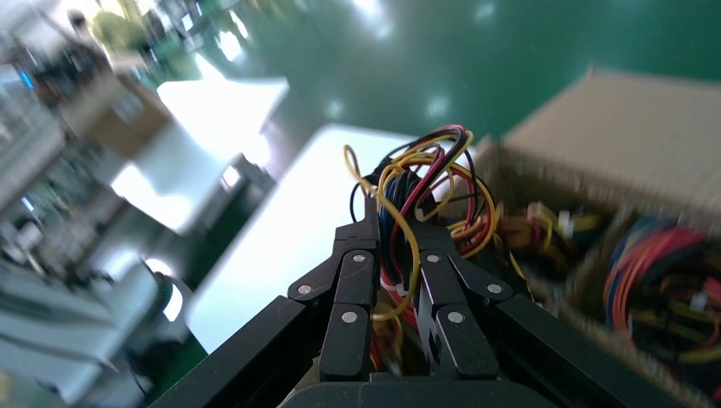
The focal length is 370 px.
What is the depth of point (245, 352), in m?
0.080
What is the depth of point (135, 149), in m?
1.905
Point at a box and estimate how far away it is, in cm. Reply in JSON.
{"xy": [116, 115], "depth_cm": 178.0}
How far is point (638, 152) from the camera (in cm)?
26.9
